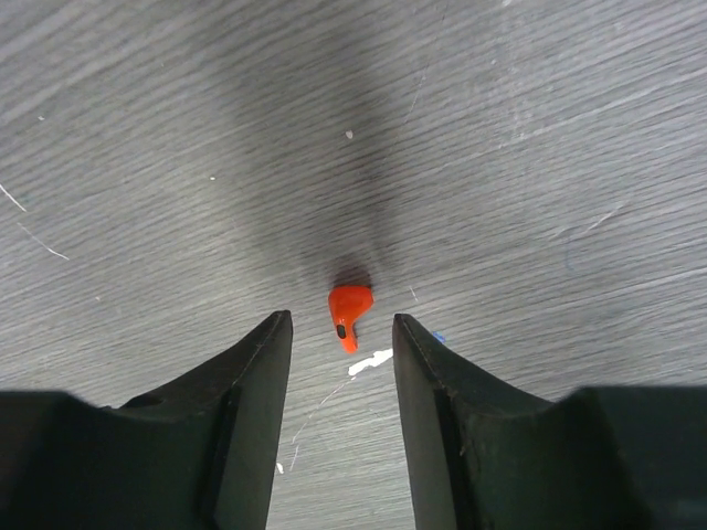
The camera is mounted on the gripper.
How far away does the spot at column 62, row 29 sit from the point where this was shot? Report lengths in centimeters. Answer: 12.4 cm
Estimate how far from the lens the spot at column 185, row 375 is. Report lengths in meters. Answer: 0.091 m
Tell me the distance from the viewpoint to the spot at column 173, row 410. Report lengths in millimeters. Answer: 67 mm
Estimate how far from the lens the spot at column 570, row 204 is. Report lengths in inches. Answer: 5.6 in
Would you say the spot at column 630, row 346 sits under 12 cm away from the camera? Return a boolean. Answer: false
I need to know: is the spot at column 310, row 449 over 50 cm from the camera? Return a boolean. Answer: false
